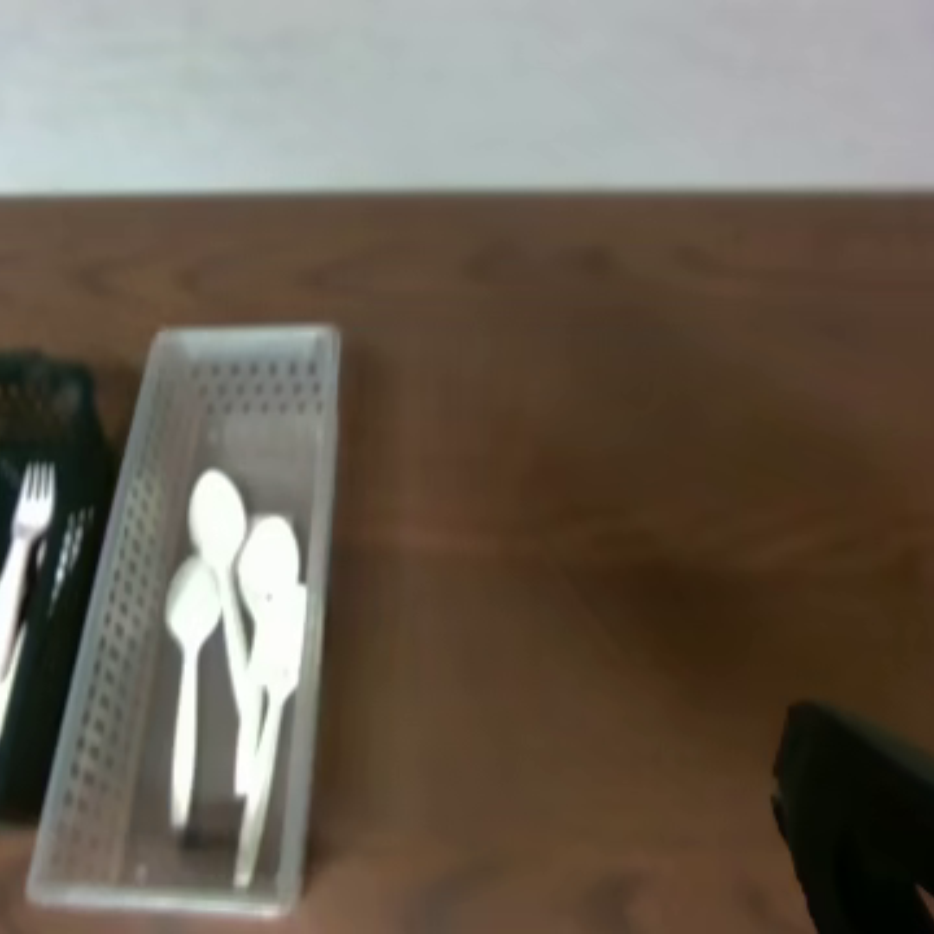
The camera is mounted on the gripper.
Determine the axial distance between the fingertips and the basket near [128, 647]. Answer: 34 centimeters
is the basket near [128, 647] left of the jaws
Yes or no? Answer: yes
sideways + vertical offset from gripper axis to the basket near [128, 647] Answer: left 14 centimeters, down 24 centimeters
